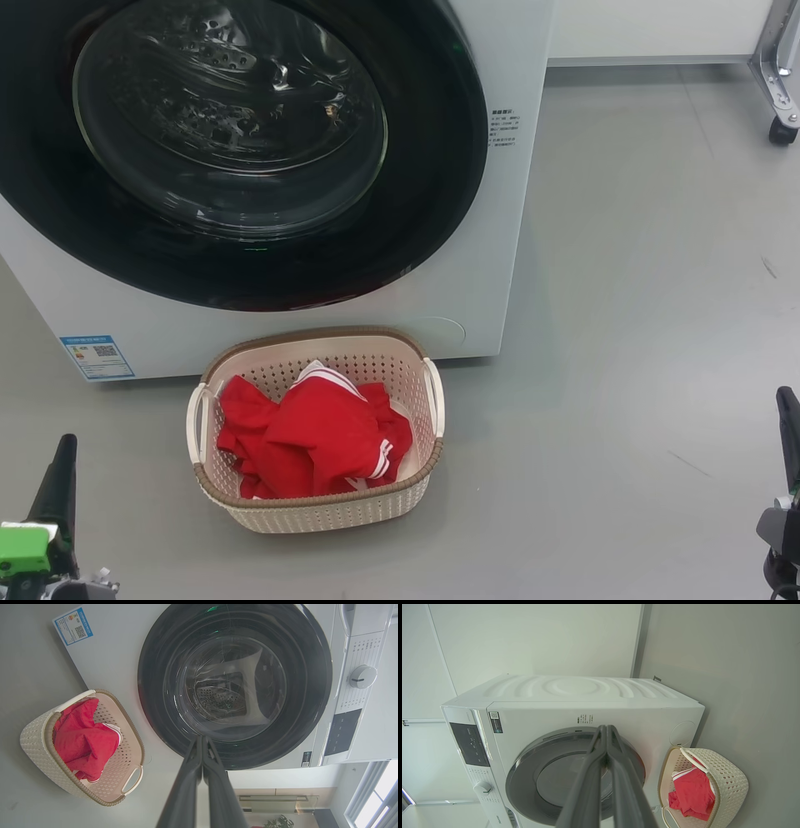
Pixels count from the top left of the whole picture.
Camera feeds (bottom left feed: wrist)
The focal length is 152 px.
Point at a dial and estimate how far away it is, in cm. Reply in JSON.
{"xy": [361, 677], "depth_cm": 31.8}
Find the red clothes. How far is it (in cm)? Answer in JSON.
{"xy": [85, 740], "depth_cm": 34.4}
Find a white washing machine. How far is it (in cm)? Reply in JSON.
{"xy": [111, 656], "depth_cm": 36.9}
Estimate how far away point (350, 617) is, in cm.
27.1
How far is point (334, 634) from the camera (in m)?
0.29
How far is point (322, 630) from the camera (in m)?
0.28
